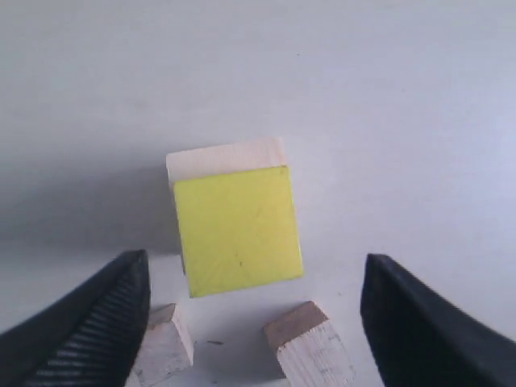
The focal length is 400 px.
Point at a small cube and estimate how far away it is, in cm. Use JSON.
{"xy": [165, 354], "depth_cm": 29.3}
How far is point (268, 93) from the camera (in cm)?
34.7
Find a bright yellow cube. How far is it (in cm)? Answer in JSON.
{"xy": [237, 217], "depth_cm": 20.3}
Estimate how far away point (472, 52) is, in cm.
37.2
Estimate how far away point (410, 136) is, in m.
0.36
